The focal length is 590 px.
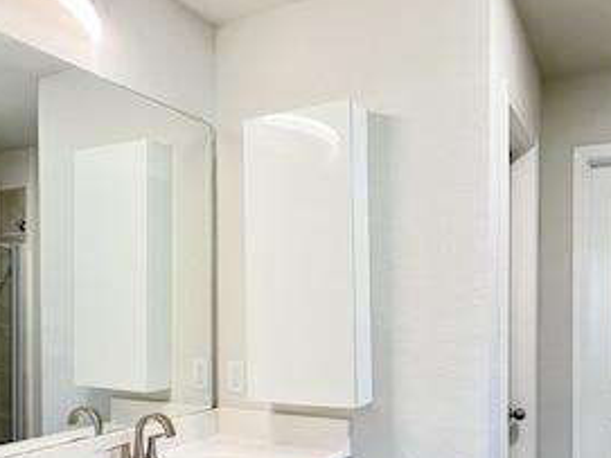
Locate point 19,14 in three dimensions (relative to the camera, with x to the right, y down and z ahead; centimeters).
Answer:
(-71, -51, 154)

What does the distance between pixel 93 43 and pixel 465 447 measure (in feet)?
5.13

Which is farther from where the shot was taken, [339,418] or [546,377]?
[546,377]

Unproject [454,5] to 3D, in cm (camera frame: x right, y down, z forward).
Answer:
(43, -63, 181)

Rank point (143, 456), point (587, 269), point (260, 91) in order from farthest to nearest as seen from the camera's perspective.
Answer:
point (587, 269), point (260, 91), point (143, 456)

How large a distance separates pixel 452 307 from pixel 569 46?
51.5 inches

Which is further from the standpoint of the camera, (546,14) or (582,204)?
(582,204)

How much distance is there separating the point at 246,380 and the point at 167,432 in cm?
36

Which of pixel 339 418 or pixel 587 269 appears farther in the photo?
pixel 587 269

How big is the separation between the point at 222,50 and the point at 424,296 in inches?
46.4

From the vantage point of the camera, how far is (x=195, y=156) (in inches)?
83.3

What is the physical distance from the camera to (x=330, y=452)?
1.77 metres

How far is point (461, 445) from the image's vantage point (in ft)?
5.32

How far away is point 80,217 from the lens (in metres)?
1.70

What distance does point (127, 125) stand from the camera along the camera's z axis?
6.10 feet

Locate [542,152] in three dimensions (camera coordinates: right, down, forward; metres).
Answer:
(1.06, -0.32, 2.69)

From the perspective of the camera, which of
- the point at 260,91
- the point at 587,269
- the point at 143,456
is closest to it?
the point at 143,456

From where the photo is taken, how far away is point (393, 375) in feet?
5.72

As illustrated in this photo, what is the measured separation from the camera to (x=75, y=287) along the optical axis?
5.49 feet

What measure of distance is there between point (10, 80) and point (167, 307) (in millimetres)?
805

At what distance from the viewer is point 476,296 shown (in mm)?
1648

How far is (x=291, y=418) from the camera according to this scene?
6.17 ft

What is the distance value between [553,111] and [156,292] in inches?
75.4
